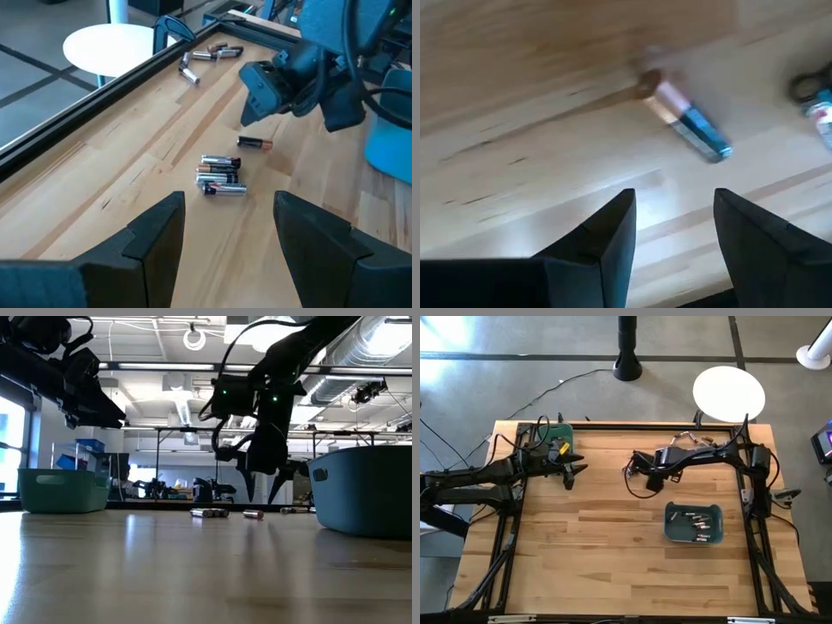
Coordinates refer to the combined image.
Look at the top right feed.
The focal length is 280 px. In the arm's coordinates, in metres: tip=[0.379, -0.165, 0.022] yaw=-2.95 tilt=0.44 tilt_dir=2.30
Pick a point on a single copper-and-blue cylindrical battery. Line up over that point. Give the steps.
Single copper-and-blue cylindrical battery: pixel (687, 130)
Going straight down, the gripper lands at: (661, 150)
Offset right in the picture ≈ 0.009 m
Offset up in the picture ≈ 0.018 m
Picture right, in the arm's axes = (cos(yaw), sin(yaw)) = (cos(-2.95), sin(-2.95)) = (-0.982, -0.190)
Picture up, in the arm's axes = (-sin(yaw), cos(yaw)) = (0.190, -0.982)
Move = offset right × picture right + offset up × picture up = 0.009 × (-0.982, -0.190) + 0.018 × (0.190, -0.982) = (-0.005, -0.019) m
New position = tip + move = (0.379, -0.165) + (-0.005, -0.019) = (0.374, -0.184) m
Length of the move = √((-0.005)² + (-0.019)²) = 0.01965 m
Lined up already (within 0.02 m)? 0.01965 < 0.02, so yes
